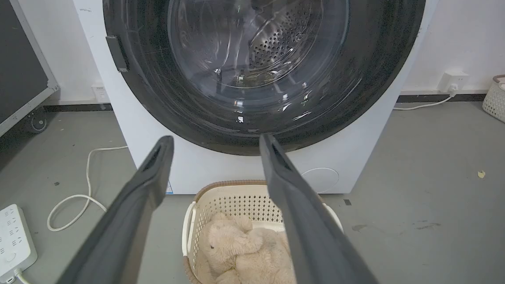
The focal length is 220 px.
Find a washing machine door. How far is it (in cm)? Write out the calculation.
Position in the image: (148, 90)
Opposite edges: (127, 65), (402, 65)
Size in pixels = 402 - 127 = 275 px
Actual size ≈ 46.6 cm
Depth = focal length × actual size / size in pixels = 220 × 46.6 / 275 = 37.3 cm
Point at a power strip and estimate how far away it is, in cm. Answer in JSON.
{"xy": [8, 241], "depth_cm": 56.7}
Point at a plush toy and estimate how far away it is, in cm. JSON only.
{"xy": [238, 254], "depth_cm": 43.9}
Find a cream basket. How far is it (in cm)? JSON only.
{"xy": [224, 200], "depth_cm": 54.6}
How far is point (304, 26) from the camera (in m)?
0.40
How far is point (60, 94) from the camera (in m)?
1.10
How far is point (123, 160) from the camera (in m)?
0.83
